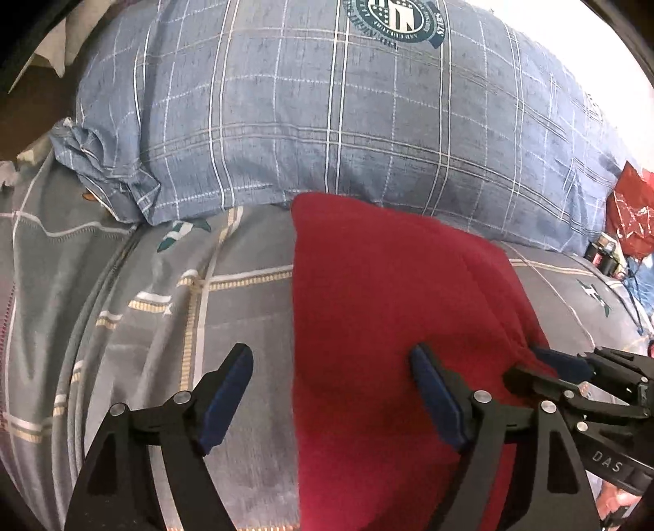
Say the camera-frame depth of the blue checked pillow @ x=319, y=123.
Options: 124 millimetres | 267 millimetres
267 millimetres
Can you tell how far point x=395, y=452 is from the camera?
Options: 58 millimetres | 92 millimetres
92 millimetres
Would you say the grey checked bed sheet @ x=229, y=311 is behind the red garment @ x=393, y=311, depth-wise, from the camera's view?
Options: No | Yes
Yes
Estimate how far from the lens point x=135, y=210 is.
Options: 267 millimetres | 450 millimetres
267 millimetres
